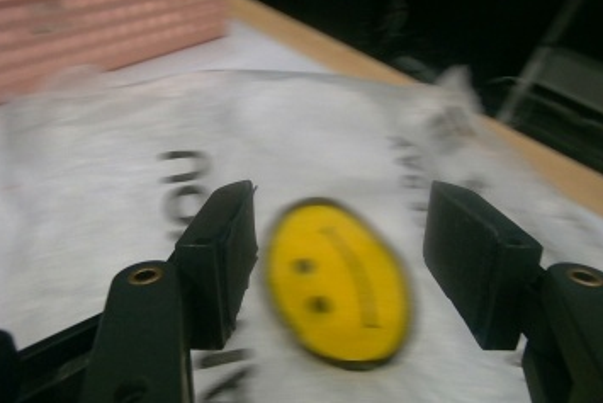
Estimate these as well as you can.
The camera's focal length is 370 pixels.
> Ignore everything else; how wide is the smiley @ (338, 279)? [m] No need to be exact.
0.11 metres
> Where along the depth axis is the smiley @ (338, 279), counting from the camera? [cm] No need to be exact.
23 centimetres
